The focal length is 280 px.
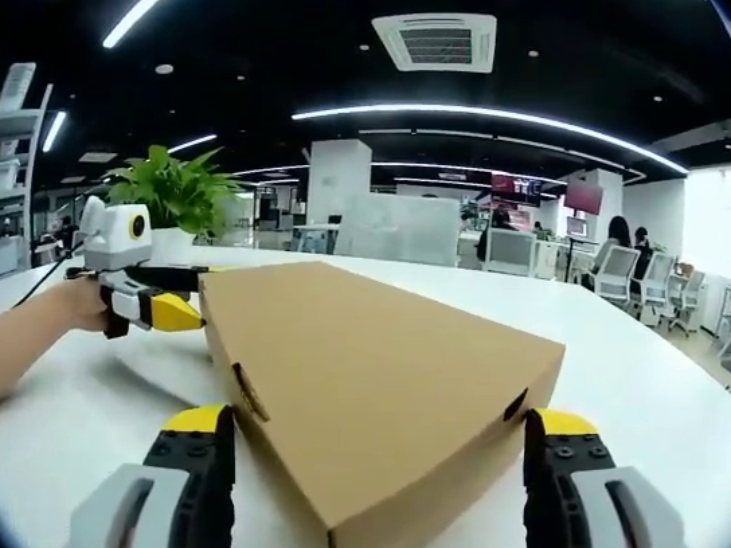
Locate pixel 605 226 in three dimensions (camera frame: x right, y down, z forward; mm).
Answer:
(4456, -943, 3797)

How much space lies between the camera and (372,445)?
6.7 centimetres

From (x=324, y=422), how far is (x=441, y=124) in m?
4.934

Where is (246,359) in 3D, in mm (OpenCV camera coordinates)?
(-53, 38, 114)

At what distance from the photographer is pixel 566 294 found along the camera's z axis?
647 millimetres

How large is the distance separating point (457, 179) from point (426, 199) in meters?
4.871

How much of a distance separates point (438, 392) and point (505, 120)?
4.687m

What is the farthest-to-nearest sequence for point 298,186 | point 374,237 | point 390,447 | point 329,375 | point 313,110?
point 298,186 > point 313,110 > point 374,237 > point 329,375 > point 390,447

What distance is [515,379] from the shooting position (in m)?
0.102

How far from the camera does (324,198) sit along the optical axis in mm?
5344

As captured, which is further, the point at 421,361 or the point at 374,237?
the point at 374,237

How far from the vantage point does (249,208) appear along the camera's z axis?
506.9cm

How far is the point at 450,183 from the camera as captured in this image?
535.9 cm

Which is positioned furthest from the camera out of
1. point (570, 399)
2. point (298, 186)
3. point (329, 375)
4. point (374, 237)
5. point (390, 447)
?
point (298, 186)

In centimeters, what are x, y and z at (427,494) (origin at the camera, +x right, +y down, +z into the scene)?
(1.7, 6.2, 6.0)

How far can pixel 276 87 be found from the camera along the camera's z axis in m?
2.885

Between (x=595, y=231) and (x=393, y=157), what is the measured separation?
14.153 ft

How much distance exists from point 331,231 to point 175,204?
3.453m

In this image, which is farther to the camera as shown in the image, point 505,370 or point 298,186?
point 298,186

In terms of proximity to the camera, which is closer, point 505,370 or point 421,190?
point 505,370

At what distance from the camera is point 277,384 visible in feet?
0.313

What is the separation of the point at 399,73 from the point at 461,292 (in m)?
3.058

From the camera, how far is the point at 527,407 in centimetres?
10.1
